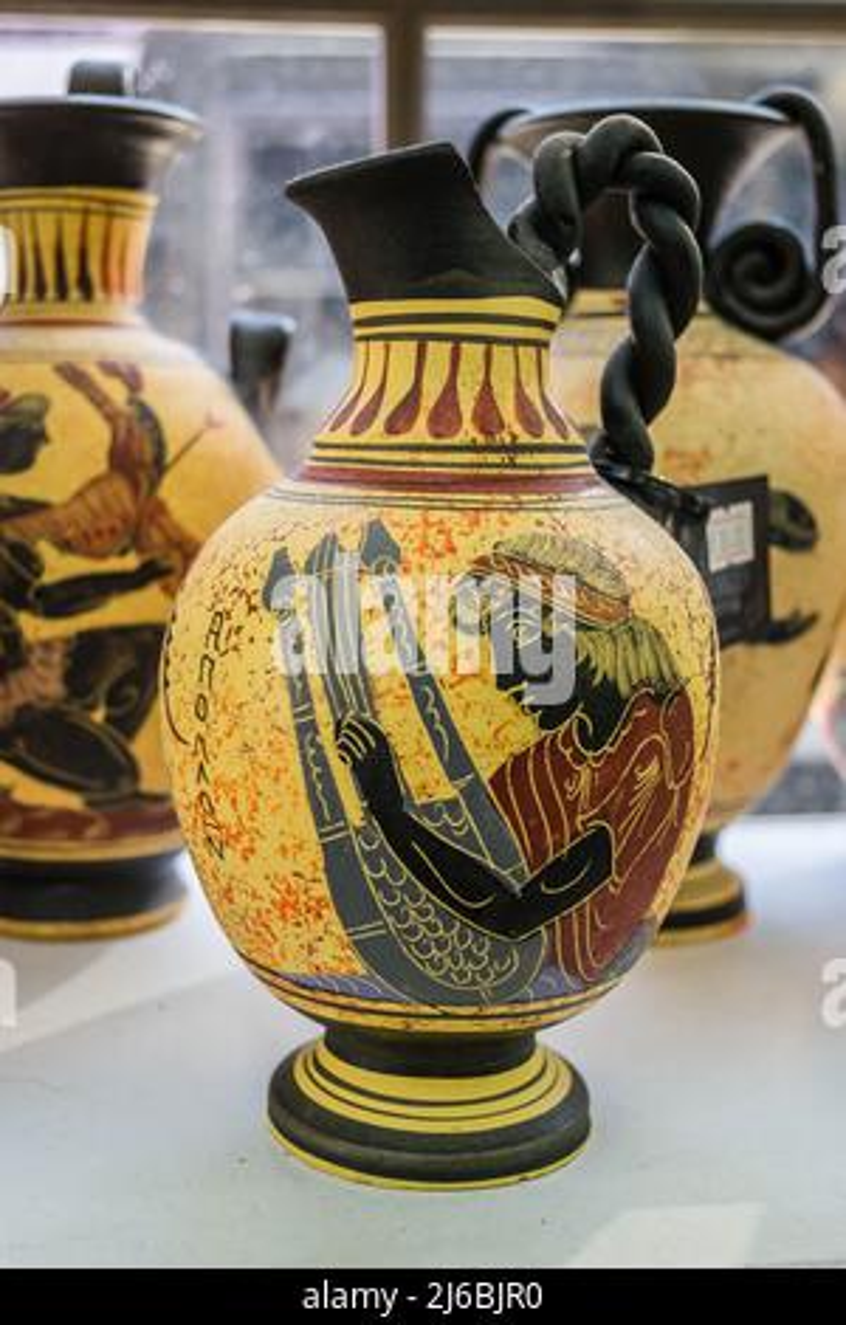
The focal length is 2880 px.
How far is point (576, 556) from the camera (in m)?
0.65
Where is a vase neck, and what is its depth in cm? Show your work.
Pixel: (449, 393)
Edges: (331, 415), (545, 379)
Size in the image = √((545 − 331)² + (415 − 379)²) = 217 px
Actual size ≈ 5.0 cm
Distance = focal length × actual size ÷ size in the image = 2880 × 5.0 ÷ 217 = 66.4 cm
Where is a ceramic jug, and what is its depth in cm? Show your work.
Pixel: (435, 711)
Edges: (435, 145), (435, 1185)
Size in the image = 1185 − 145 = 1040 px
Actual size ≈ 23.6 cm
Distance = focal length × actual size ÷ size in the image = 2880 × 23.6 ÷ 1040 = 65.4 cm
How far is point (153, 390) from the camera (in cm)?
80.0
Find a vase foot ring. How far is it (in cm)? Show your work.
Pixel: (430, 1120)
Edges: (269, 1112), (587, 1126)
Size in the image = √((587 − 269)² + (1126 − 1112)²) = 318 px
Actual size ≈ 7.6 cm
Distance = focal length × actual size ÷ size in the image = 2880 × 7.6 ÷ 318 = 68.8 cm
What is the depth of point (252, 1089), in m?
0.73
